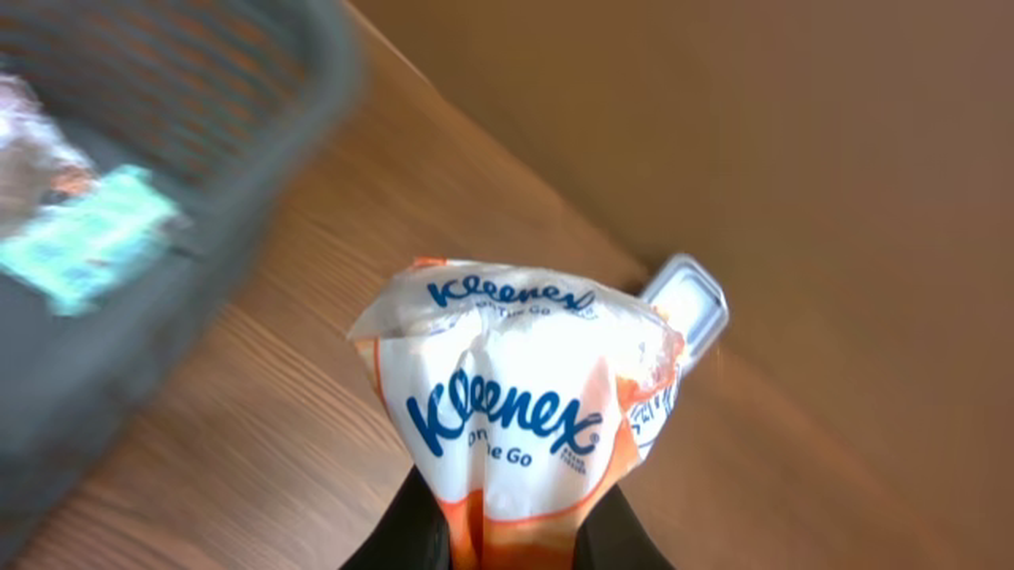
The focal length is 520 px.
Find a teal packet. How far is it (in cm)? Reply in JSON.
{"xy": [92, 239], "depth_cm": 38.5}
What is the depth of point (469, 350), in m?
0.069
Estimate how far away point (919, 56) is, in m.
0.415
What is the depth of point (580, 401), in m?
0.069
